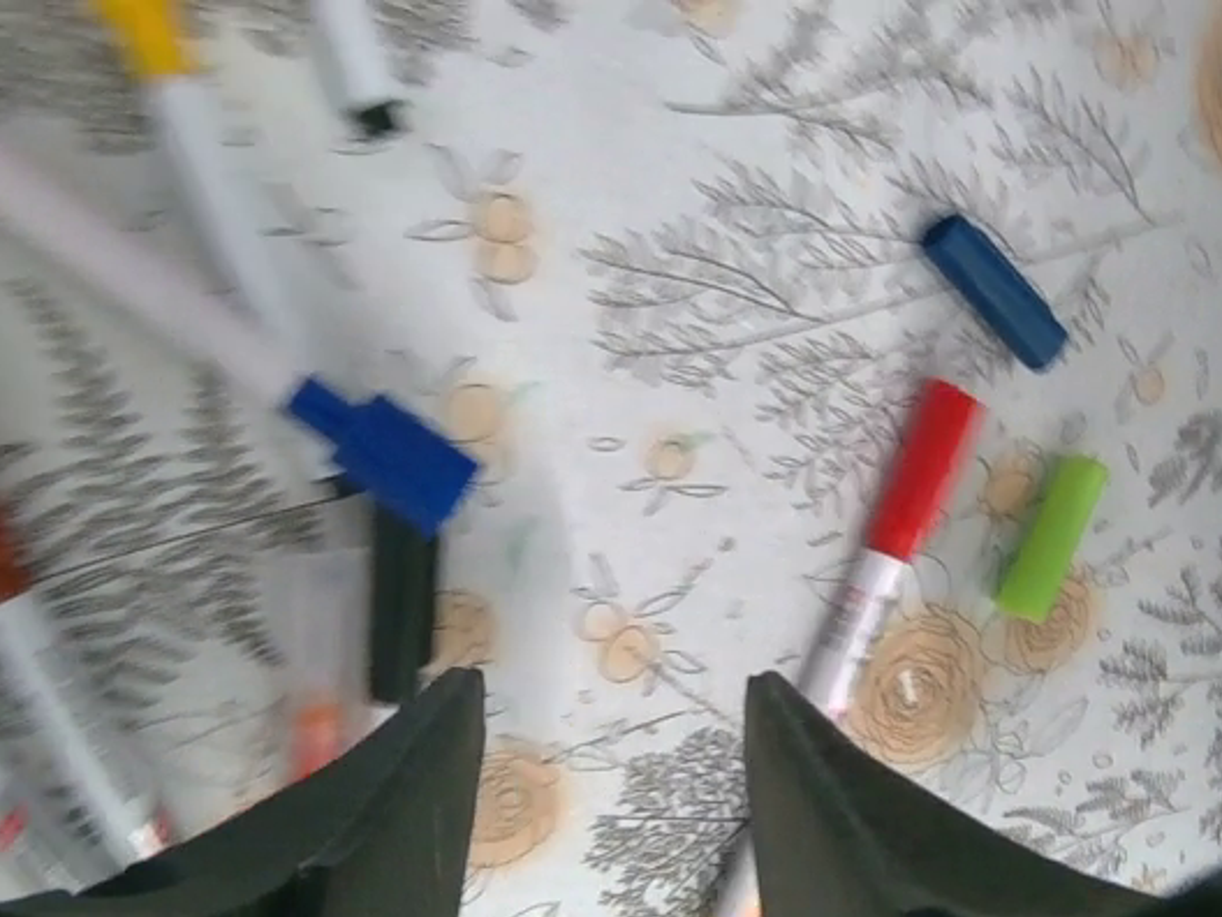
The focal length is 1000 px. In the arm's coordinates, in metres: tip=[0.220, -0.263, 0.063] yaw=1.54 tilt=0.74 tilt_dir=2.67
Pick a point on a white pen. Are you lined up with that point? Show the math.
White pen: pixel (15, 816)
Spot straight below the gripper: (512, 605)
Gap right in the image ≈ -0.090 m
Gap up in the image ≈ -0.030 m
Image right, in the arm's axes = (cos(yaw), sin(yaw)) = (cos(1.54), sin(1.54)) = (0.031, 1.000)
Image up, in the arm's axes = (-sin(yaw), cos(yaw)) = (-1.000, 0.031)
Move = gap right · image right + gap up · image up = -0.090 · (0.031, 1.000) + (-0.030) · (-1.000, 0.031) = (0.027, -0.091) m
New position = tip + move = (0.220, -0.263) + (0.027, -0.091) = (0.247, -0.354) m
Length of the move = √(0.027² + (-0.091)²) = 0.095 m
Lined up (within 0.02 m)? 0.095 ≥ 0.02, so no
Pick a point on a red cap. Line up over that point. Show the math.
Red cap: pixel (947, 411)
Spot straight below the gripper: (512, 605)
Gap right in the image ≈ 0.099 m
Gap up in the image ≈ 0.037 m
Image right, in the arm's axes = (cos(yaw), sin(yaw)) = (cos(1.54), sin(1.54)) = (0.031, 1.000)
Image up, in the arm's axes = (-sin(yaw), cos(yaw)) = (-1.000, 0.031)
Move = gap right · image right + gap up · image up = 0.099 · (0.031, 1.000) + 0.037 · (-1.000, 0.031) = (-0.034, 0.100) m
New position = tip + move = (0.220, -0.263) + (-0.034, 0.100) = (0.186, -0.163) m
Length of the move = √((-0.034)² + 0.100²) = 0.106 m
Already lined up (within 0.02 m)? 0.106 ≥ 0.02, so no
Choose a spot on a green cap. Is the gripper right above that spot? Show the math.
Green cap: pixel (1038, 573)
Spot straight below the gripper: (512, 605)
Gap right in the image ≈ 0.127 m
Gap up in the image ≈ -0.001 m
Image right, in the arm's axes = (cos(yaw), sin(yaw)) = (cos(1.54), sin(1.54)) = (0.031, 1.000)
Image up, in the arm's axes = (-sin(yaw), cos(yaw)) = (-1.000, 0.031)
Move = gap right · image right + gap up · image up = 0.127 · (0.031, 1.000) + (-0.001) · (-1.000, 0.031) = (0.005, 0.127) m
New position = tip + move = (0.220, -0.263) + (0.005, 0.127) = (0.225, -0.136) m
Length of the move = √(0.005² + 0.127²) = 0.127 m
Lined up (within 0.02 m)? 0.127 ≥ 0.02, so no
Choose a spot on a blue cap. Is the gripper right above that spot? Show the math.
Blue cap: pixel (961, 253)
Spot straight below the gripper: (512, 605)
Gap right in the image ≈ 0.098 m
Gap up in the image ≈ 0.071 m
Image right, in the arm's axes = (cos(yaw), sin(yaw)) = (cos(1.54), sin(1.54)) = (0.031, 1.000)
Image up, in the arm's axes = (-sin(yaw), cos(yaw)) = (-1.000, 0.031)
Move = gap right · image right + gap up · image up = 0.098 · (0.031, 1.000) + 0.071 · (-1.000, 0.031) = (-0.068, 0.100) m
New position = tip + move = (0.220, -0.263) + (-0.068, 0.100) = (0.152, -0.163) m
Length of the move = √((-0.068)² + 0.100²) = 0.121 m
Lined up (within 0.02 m)? 0.121 ≥ 0.02, so no
